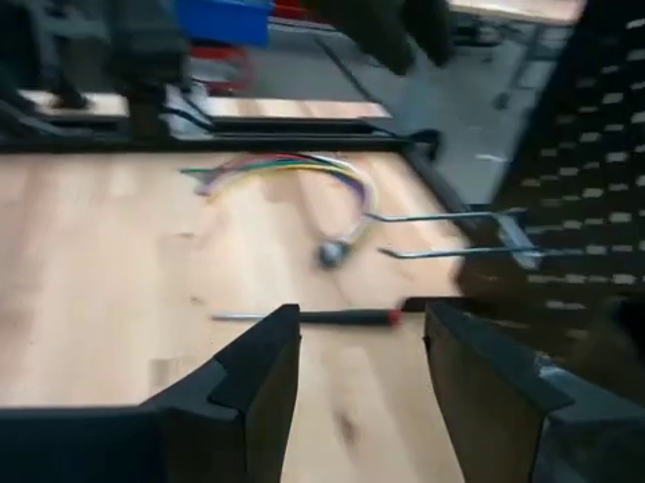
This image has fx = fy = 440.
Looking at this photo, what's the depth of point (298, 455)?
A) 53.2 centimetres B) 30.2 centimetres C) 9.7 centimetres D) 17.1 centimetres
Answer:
B)
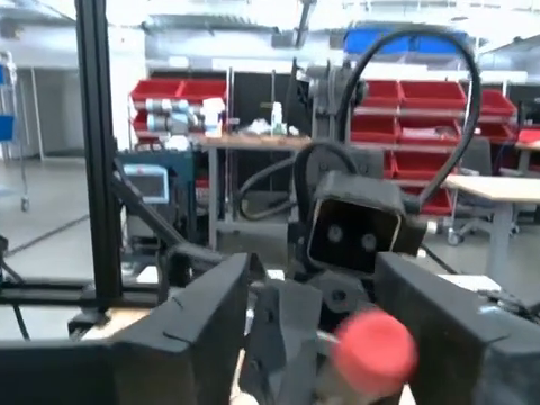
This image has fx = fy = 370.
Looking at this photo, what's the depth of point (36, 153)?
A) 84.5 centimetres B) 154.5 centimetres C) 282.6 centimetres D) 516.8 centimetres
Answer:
D)
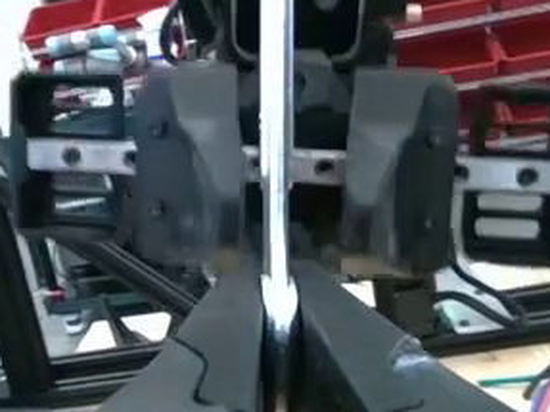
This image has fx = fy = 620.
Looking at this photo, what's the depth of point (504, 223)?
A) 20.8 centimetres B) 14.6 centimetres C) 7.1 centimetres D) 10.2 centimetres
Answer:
A)
